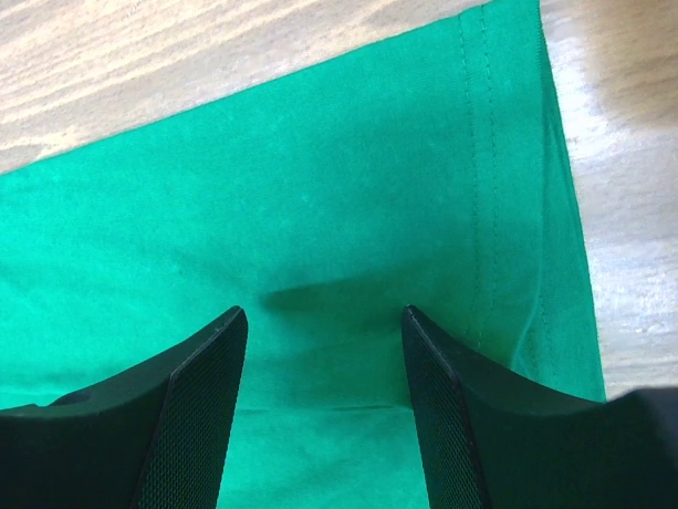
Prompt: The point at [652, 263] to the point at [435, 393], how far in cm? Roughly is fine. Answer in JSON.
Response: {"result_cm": 8}

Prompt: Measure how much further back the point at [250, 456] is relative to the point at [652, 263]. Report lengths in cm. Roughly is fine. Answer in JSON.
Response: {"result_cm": 6}

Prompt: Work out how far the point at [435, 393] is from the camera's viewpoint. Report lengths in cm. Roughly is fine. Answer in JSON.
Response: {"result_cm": 10}

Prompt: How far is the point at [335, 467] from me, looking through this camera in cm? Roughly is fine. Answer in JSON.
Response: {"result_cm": 18}

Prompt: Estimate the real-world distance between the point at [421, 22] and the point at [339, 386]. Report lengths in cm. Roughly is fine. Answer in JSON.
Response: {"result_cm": 13}

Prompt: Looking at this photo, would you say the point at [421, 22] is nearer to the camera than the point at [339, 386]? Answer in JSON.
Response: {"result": true}

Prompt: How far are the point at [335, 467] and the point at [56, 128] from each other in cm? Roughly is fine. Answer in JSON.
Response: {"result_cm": 18}

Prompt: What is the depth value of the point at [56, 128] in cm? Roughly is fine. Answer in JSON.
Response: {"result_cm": 18}

